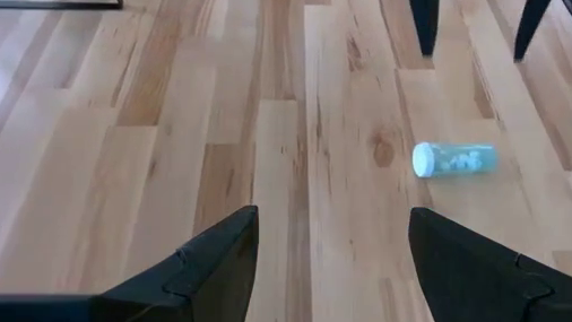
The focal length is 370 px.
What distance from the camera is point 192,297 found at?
0.058 metres

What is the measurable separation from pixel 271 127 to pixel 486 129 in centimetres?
19.5

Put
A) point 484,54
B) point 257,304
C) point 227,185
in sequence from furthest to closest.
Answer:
point 484,54, point 227,185, point 257,304

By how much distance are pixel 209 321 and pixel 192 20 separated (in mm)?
398

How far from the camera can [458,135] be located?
12.60 inches

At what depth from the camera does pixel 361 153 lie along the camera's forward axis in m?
0.312

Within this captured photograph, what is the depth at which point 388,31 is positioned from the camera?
1.300ft

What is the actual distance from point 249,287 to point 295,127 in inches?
9.50

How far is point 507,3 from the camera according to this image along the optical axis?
0.421 metres

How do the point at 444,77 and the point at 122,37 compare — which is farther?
the point at 122,37

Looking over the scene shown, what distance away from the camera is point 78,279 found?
25.9 cm

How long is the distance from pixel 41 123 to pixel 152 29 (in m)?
0.146

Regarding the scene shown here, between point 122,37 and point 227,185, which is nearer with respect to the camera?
point 227,185

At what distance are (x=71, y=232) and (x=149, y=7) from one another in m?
0.268

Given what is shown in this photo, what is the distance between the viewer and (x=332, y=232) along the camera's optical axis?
274mm

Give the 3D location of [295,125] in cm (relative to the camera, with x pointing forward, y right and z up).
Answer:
(32.8, 0.9, 3.1)

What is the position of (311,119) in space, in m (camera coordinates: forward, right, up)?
(0.332, 0.024, 0.038)

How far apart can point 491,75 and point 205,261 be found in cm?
38.0

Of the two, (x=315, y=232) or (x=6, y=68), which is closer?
(x=315, y=232)

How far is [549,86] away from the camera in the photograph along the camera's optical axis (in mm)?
349

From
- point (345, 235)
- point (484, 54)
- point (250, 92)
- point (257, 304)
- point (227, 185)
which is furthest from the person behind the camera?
point (484, 54)

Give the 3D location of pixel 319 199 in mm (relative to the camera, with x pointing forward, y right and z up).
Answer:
(289, 27, -30)

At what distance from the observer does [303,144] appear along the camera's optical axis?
31.8 centimetres
